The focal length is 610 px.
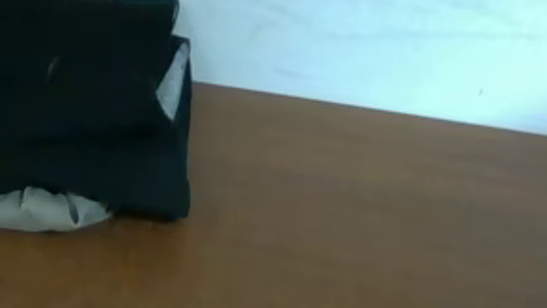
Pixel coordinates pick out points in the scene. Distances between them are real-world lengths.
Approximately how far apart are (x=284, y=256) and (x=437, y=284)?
0.099 meters

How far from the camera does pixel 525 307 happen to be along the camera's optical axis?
1.308 ft

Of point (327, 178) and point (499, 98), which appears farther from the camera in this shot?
point (499, 98)

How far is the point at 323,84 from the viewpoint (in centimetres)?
63.0

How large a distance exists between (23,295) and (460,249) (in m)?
0.295

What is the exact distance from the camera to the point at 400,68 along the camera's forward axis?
2.015ft

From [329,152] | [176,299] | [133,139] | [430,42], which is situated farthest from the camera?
[430,42]

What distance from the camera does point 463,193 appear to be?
51.2cm

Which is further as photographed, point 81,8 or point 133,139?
point 81,8

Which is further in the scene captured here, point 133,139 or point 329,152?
point 329,152

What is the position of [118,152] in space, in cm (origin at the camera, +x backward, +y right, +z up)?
(-41.2, -10.8, 0.1)

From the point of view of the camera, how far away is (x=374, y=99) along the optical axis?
24.91 inches

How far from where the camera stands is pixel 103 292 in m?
0.352

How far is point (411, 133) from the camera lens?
59.8cm

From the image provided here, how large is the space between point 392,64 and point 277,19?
0.122 metres

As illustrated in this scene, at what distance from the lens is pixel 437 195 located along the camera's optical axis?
1.653ft

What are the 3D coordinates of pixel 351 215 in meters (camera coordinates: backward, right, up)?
(-0.462, 0.057, -0.046)

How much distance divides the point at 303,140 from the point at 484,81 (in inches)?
7.66

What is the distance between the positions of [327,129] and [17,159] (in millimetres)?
292

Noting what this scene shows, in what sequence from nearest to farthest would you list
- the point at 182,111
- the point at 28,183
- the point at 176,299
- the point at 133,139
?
1. the point at 176,299
2. the point at 28,183
3. the point at 133,139
4. the point at 182,111

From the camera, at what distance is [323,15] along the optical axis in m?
0.596

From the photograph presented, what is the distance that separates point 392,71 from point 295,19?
109 mm

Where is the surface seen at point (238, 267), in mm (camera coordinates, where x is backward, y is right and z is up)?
(-391, -24, -73)
